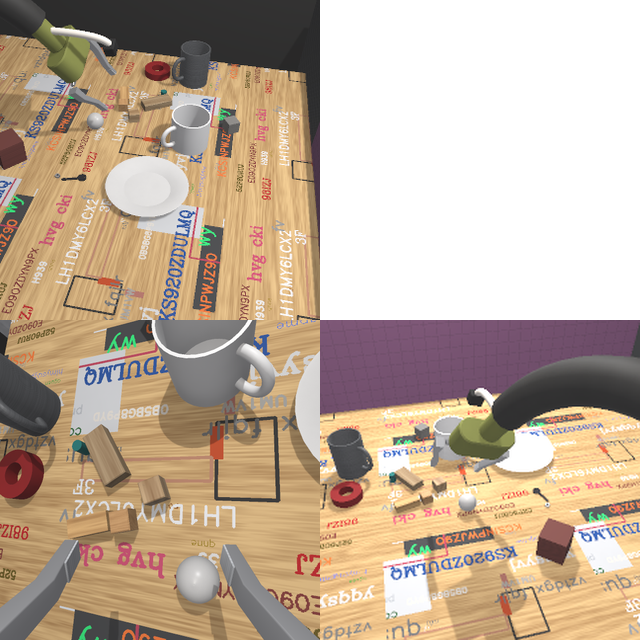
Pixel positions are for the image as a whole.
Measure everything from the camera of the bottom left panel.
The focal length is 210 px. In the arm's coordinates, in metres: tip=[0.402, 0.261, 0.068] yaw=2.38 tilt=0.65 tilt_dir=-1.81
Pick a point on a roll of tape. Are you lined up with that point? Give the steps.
Roll of tape: pixel (27, 477)
Spot straight below the gripper: (183, 538)
Offset right in the picture ≈ -0.212 m
Offset up in the picture ≈ 0.066 m
Picture right, in the arm's axes = (cos(yaw), sin(yaw)) = (cos(2.38), sin(2.38)) = (-0.724, 0.690)
Picture up, in the arm's axes = (-sin(yaw), cos(yaw)) = (-0.690, -0.724)
Move = offset right × picture right + offset up × picture up = -0.212 × (-0.724, 0.690) + 0.066 × (-0.690, -0.724) = (0.108, -0.194) m
New position = tip + move = (0.402, 0.261) + (0.108, -0.194) = (0.510, 0.067) m
Distance to move = √(0.108² + (-0.194)²) = 0.222 m
Lined up (within 0.02 m)? 0.222 ≥ 0.02, so no
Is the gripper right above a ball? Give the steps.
Ball: pixel (198, 579)
Spot straight below the gripper: (183, 538)
Offset right in the picture ≈ 0.021 m
Offset up in the picture ≈ -0.030 m
Picture right, in the arm's axes = (cos(yaw), sin(yaw)) = (cos(2.38), sin(2.38)) = (-0.724, 0.690)
Picture up, in the arm's axes = (-sin(yaw), cos(yaw)) = (-0.690, -0.724)
Move = offset right × picture right + offset up × picture up = 0.021 × (-0.724, 0.690) + (-0.030) × (-0.690, -0.724) = (0.005, 0.036) m
New position = tip + move = (0.402, 0.261) + (0.005, 0.036) = (0.407, 0.297) m
Distance to move = √(0.005² + 0.036²) = 0.036 m
Lined up (within 0.02 m)? 0.036 ≥ 0.02, so no
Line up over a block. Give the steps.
Block: pixel (153, 490)
Spot straight below the gripper: (183, 538)
Offset right in the picture ≈ -0.027 m
Offset up in the picture ≈ 0.047 m
Picture right, in the arm's axes = (cos(yaw), sin(yaw)) = (cos(2.38), sin(2.38)) = (-0.724, 0.690)
Picture up, in the arm's axes = (-sin(yaw), cos(yaw)) = (-0.690, -0.724)
Move = offset right × picture right + offset up × picture up = -0.027 × (-0.724, 0.690) + 0.047 × (-0.690, -0.724) = (-0.013, -0.053) m
New position = tip + move = (0.402, 0.261) + (-0.013, -0.053) = (0.389, 0.208) m
Distance to move = √((-0.013)² + (-0.053)²) = 0.055 m
Lined up already (within 0.02 m)? 0.055 ≥ 0.02, so no
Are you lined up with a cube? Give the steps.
Cube: pixel (123, 521)
Spot straight below the gripper: (183, 538)
Offset right in the picture ≈ -0.060 m
Offset up in the picture ≈ 0.016 m
Picture right, in the arm's axes = (cos(yaw), sin(yaw)) = (cos(2.38), sin(2.38)) = (-0.724, 0.690)
Picture up, in the arm's axes = (-sin(yaw), cos(yaw)) = (-0.690, -0.724)
Move = offset right × picture right + offset up × picture up = -0.060 × (-0.724, 0.690) + 0.016 × (-0.690, -0.724) = (0.032, -0.053) m
New position = tip + move = (0.402, 0.261) + (0.032, -0.053) = (0.434, 0.208) m
Distance to move = √(0.032² + (-0.053)²) = 0.062 m
Lined up (within 0.02 m)? 0.062 ≥ 0.02, so no
